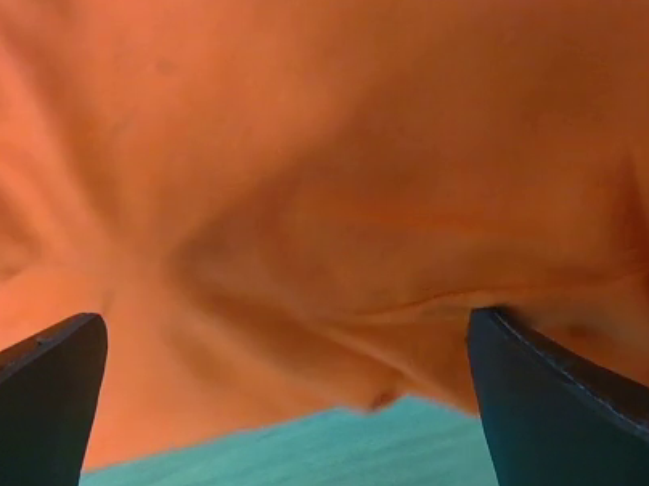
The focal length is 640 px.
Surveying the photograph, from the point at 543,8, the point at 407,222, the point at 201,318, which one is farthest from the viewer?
the point at 201,318

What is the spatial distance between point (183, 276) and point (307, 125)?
5.8cm

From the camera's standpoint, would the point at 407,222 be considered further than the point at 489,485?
No

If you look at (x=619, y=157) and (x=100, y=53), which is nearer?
(x=619, y=157)

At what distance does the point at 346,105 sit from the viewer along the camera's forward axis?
5.81 inches

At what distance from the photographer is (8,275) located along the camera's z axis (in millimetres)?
205

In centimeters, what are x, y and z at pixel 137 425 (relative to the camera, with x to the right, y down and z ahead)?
(-6.5, 6.3, 21.7)

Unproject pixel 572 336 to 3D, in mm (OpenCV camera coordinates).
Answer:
(58, 22, 150)

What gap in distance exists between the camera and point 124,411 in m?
0.21

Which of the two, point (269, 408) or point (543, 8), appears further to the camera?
point (269, 408)

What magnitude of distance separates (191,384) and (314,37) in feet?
0.37

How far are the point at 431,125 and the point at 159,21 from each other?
0.238 feet

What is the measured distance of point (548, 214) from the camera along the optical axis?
14.2cm

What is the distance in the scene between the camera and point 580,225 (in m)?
0.14

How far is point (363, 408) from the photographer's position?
0.19 metres

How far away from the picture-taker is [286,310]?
0.17m

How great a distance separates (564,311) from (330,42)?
8.2cm

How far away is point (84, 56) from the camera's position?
0.17m

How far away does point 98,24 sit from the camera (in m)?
0.16

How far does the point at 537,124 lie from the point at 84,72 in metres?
0.12

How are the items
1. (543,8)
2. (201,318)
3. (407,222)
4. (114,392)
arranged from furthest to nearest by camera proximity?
1. (114,392)
2. (201,318)
3. (407,222)
4. (543,8)

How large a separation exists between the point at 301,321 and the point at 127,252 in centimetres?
5.5

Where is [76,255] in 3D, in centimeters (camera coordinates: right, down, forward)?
(-7.6, 0.4, 19.3)
